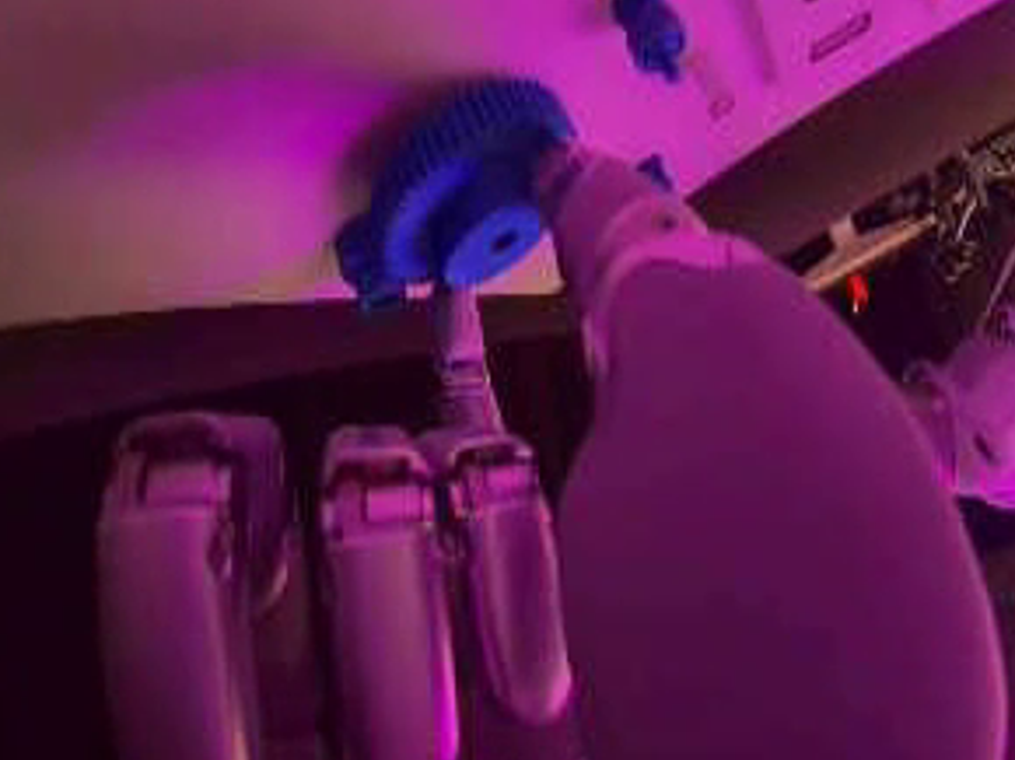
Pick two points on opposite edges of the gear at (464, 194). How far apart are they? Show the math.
Actual span ~ 7.5 cm
Edges: (362, 297), (557, 102)
Span in the image = sqrt((557 - 362)**2 + (297 - 102)**2) = 276 px
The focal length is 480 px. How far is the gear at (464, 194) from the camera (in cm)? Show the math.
Distance from the camera = focal length * actual span / span in the image = 480 * 7.5 / 276 = 13.0 cm
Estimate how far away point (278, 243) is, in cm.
12.3
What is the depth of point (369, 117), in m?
0.10
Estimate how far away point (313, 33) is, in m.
0.07
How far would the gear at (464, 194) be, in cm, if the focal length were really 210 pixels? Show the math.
Distance from the camera = focal length * actual span / span in the image = 210 * 7.5 / 276 = 5.7 cm
